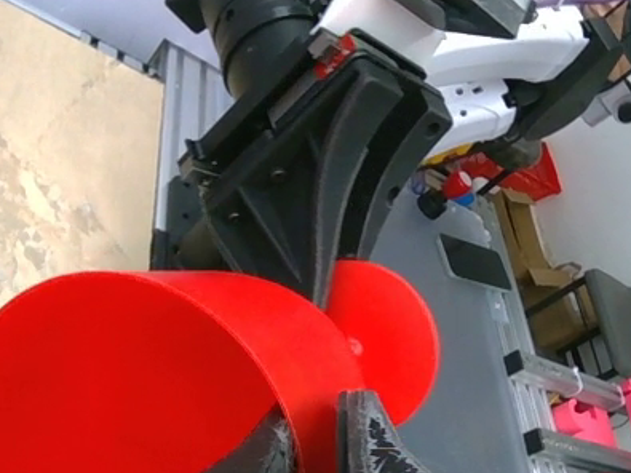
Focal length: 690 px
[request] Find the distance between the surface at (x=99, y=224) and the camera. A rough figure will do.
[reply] roughly 0.62 metres
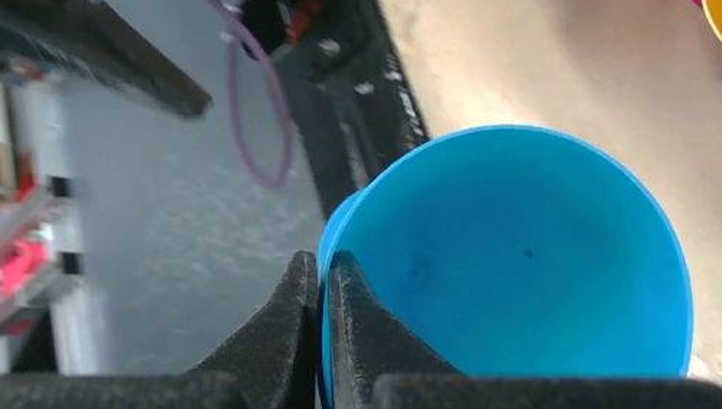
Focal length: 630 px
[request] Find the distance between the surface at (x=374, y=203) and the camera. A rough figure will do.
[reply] roughly 0.15 metres
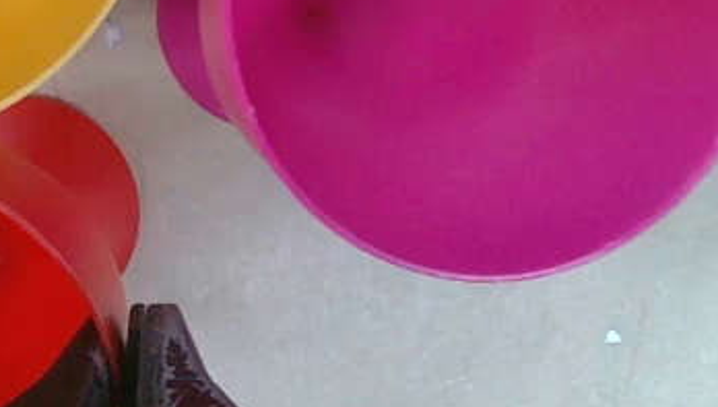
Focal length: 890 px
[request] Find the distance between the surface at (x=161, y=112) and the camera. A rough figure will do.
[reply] roughly 0.28 metres
